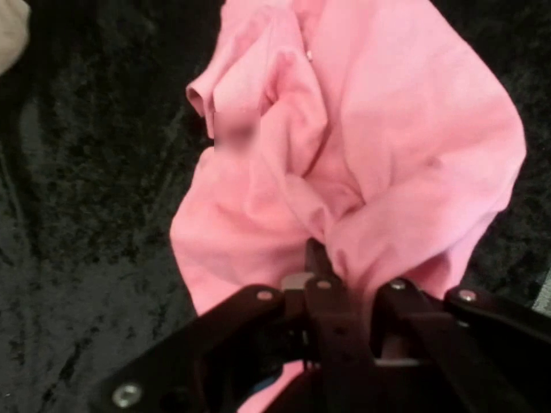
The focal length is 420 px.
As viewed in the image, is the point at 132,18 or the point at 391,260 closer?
the point at 391,260

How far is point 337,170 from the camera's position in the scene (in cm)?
17.2

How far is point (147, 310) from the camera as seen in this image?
26.3cm

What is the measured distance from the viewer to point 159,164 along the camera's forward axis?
26.0 centimetres

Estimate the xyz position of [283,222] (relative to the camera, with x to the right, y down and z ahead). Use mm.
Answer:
(3, 6, 166)

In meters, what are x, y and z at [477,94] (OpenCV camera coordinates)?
(0.073, -0.040, 0.156)

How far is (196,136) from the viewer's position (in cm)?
26.0

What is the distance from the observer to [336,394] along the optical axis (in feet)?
0.249

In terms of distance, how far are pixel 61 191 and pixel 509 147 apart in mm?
241

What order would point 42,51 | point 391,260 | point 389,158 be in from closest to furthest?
1. point 391,260
2. point 389,158
3. point 42,51

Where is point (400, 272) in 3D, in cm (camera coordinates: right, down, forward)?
(4.0, 2.1, 13.6)

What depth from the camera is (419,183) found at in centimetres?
14.5

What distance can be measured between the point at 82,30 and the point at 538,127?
285 mm

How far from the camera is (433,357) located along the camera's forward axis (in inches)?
3.58

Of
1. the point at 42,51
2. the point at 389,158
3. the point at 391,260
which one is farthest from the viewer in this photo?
the point at 42,51

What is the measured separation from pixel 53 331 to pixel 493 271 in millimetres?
279

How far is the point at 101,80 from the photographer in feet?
0.844

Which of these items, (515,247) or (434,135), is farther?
(515,247)

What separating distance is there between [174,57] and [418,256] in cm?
19.5

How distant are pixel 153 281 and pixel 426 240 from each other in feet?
0.594

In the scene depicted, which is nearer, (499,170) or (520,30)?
(499,170)

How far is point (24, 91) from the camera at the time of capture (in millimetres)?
256

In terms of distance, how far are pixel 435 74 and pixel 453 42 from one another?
1.5cm
